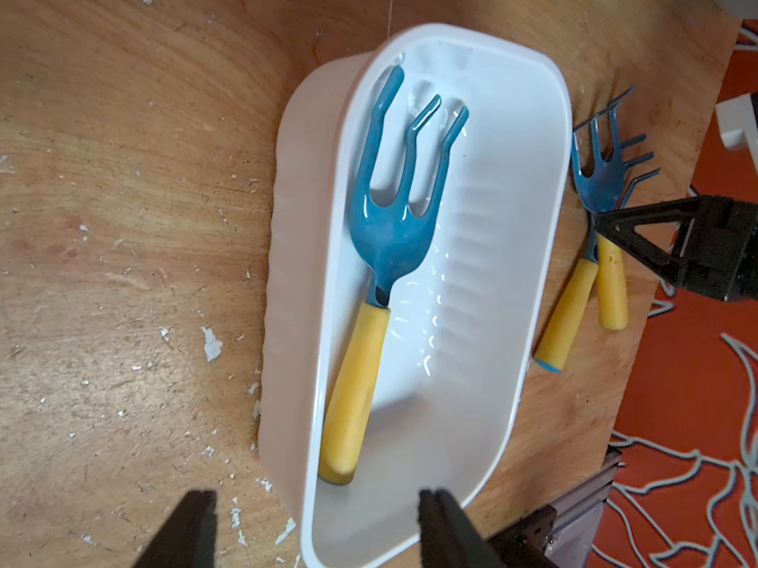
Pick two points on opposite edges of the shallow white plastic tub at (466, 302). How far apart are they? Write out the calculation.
Actual span ≈ 24.1 cm
Edge pixels: (385, 561), (434, 24)
Span in the image = sqrt((434 - 385)^2 + (561 - 24)^2) = 539 px
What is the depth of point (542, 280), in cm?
26.7
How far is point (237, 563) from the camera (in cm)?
27.4
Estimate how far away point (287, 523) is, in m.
0.29
